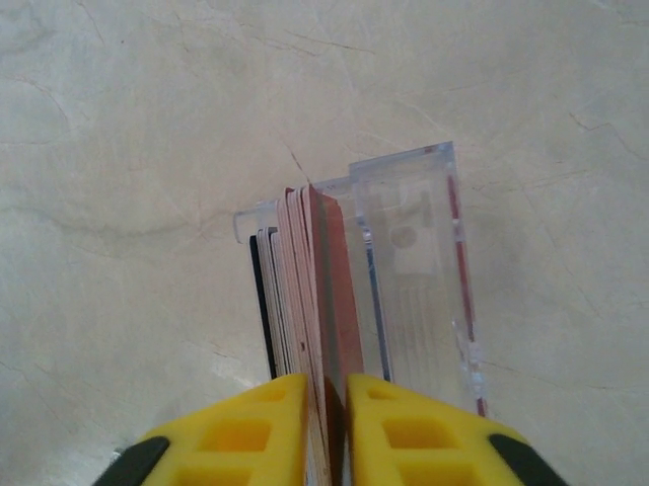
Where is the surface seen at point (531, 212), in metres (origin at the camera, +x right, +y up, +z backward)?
(0.088, 0.013, -0.165)

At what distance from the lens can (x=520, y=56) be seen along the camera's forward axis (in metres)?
0.162

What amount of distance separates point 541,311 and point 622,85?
9.3 cm

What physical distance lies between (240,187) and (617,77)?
170 mm

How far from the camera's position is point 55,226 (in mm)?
261

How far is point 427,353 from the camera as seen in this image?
0.186 metres

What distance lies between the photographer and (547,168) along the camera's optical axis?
16.2 cm

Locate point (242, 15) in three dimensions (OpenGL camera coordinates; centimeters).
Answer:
(-3.9, 11.7, -20.3)

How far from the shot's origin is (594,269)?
159mm

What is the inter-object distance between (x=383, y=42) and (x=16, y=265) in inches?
11.14

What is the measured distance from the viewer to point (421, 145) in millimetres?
178

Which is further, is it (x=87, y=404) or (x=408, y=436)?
(x=87, y=404)

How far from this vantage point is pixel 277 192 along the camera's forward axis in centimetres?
20.4

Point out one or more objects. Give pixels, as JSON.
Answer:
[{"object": "clear plastic tray", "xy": [415, 252]}, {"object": "red card", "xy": [340, 304]}]

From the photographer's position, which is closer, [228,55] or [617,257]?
[617,257]

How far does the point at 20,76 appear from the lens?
0.854 ft

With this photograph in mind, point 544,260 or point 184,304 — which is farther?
point 184,304

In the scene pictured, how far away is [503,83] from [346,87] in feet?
0.224
